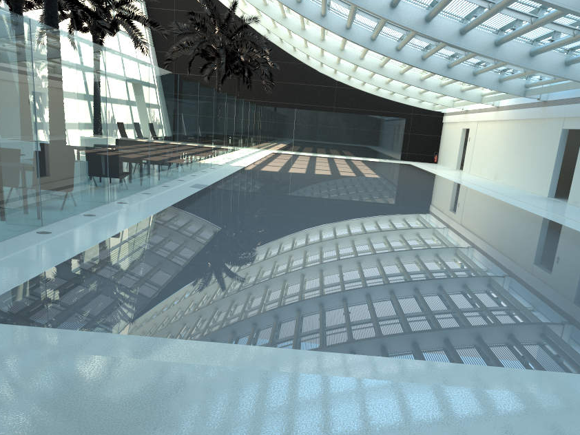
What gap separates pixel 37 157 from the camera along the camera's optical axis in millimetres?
8522

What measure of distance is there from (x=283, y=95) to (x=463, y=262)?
112 feet

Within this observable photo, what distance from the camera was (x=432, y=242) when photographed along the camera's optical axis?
33.7 feet

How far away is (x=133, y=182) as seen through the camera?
512 inches

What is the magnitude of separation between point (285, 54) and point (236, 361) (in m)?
38.6

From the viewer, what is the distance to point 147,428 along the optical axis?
316 cm

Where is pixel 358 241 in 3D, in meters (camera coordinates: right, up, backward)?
(1.10, -0.40, -9.77)

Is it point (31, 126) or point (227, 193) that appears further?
point (227, 193)

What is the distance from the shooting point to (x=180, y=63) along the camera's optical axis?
41580 mm

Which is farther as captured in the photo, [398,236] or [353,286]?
[398,236]

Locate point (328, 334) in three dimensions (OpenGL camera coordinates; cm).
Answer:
(34, -100, -509)

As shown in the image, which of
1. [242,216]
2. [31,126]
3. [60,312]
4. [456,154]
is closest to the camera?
[60,312]

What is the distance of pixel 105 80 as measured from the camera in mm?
11139

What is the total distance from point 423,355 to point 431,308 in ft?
4.91

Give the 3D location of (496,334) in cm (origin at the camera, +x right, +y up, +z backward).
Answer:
(192, -107, -547)

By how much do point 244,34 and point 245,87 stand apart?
33.6ft

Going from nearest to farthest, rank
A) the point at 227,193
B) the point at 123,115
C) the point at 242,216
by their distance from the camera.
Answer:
the point at 242,216 < the point at 123,115 < the point at 227,193

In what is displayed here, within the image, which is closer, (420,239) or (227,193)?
(420,239)

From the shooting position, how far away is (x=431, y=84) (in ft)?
94.0

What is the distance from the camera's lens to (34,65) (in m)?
8.44

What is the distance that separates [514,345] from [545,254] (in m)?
5.35

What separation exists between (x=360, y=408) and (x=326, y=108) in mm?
38857

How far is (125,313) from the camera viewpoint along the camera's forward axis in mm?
5258
